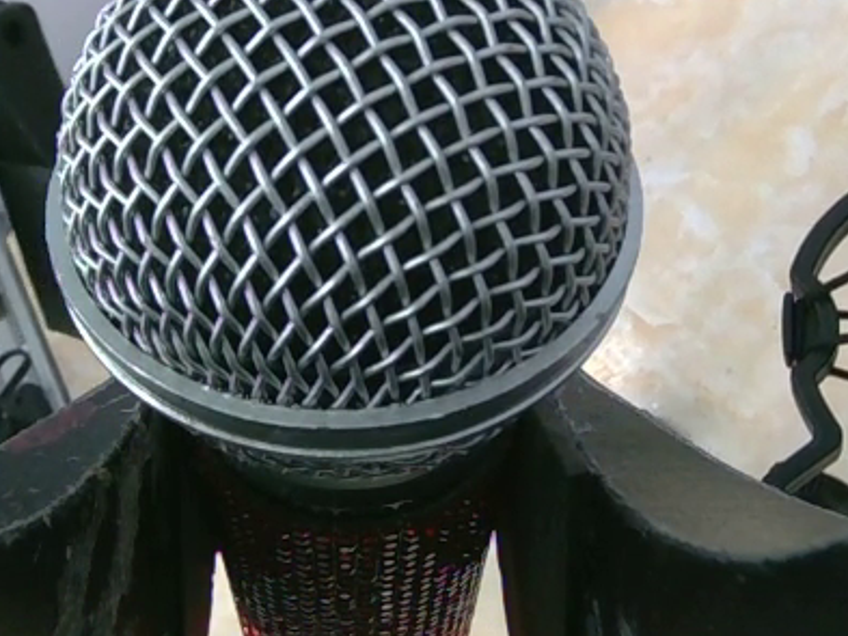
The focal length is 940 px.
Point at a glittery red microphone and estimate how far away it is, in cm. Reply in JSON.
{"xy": [344, 195], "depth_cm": 7.4}
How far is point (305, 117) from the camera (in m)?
0.07
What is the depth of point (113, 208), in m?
0.08
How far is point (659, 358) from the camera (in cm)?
42.8
